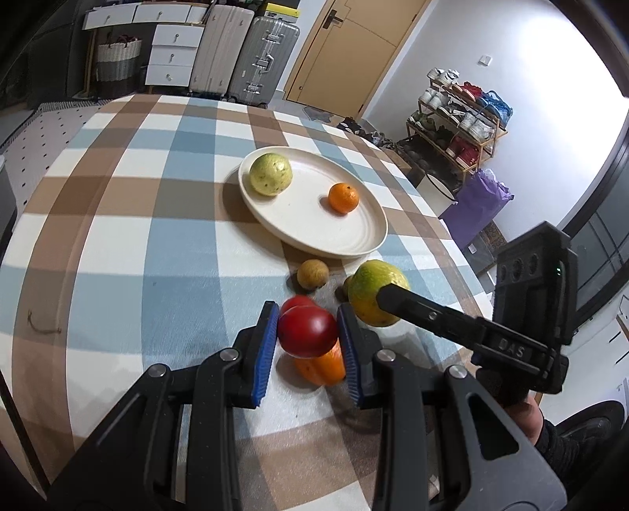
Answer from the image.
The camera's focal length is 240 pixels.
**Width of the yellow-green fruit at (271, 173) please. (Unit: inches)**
1.9 inches, roughly.

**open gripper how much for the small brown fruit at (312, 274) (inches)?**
Best guess: 1.2 inches.

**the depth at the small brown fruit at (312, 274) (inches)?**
That's 8.2 inches.

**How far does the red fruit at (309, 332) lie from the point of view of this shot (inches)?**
It's 4.3 inches away.

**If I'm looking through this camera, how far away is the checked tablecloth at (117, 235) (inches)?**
I'd estimate 6.6 inches.

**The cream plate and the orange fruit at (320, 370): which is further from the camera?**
It would be the cream plate.

